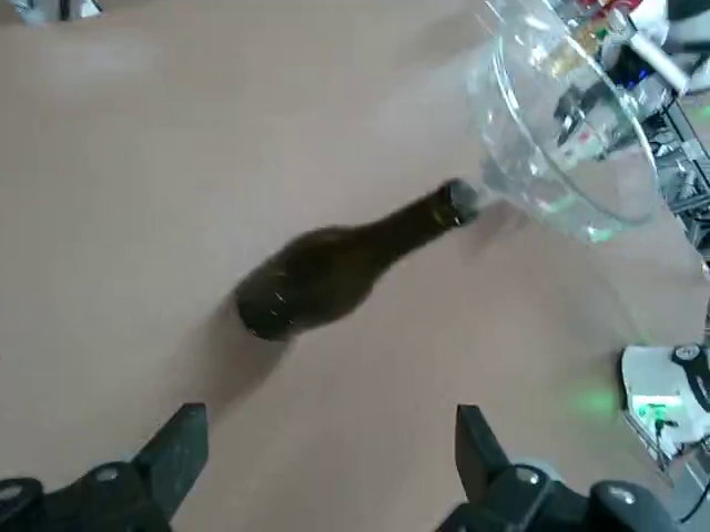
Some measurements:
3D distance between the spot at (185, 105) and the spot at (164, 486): 47.6 cm.
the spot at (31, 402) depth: 34.6 cm.
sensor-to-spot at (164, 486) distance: 11.2 cm.
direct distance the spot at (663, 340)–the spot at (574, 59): 100.8 cm.
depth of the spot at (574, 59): 23.8 cm.
